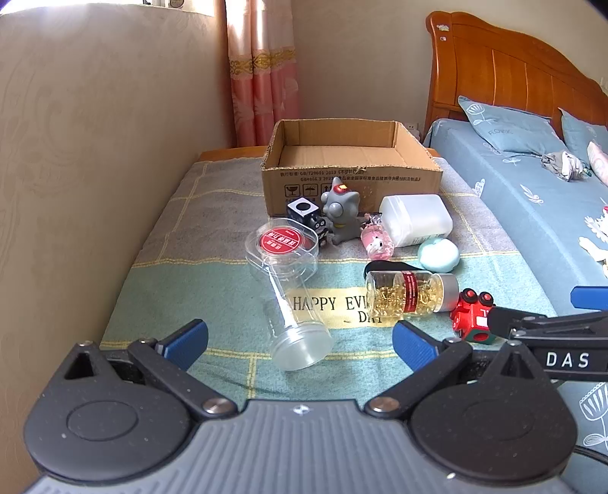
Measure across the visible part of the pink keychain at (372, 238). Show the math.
Real span ≈ 3.3 cm
Edge pixels: (362, 243), (387, 232)
Apparent span = √((387 - 362)² + (243 - 232)²) = 27 px
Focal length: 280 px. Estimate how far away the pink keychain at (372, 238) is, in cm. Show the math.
Distance = focal length · real span / apparent span = 280 · 3.3 / 27 = 34.2 cm
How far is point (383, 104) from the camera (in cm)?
133.3
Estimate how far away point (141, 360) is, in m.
0.077
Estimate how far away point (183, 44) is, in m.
0.435
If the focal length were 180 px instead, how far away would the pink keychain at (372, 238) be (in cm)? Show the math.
Distance = focal length · real span / apparent span = 180 · 3.3 / 27 = 22.0 cm
